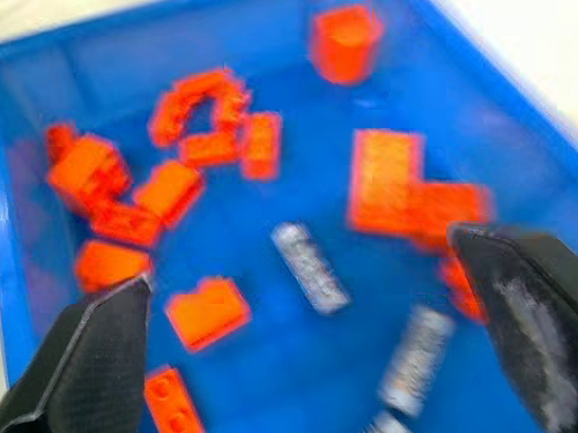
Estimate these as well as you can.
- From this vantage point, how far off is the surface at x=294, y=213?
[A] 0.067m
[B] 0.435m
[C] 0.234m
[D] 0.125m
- C
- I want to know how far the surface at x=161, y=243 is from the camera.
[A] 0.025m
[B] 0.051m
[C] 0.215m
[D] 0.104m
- C
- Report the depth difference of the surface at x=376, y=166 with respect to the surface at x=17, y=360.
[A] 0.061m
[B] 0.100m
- B
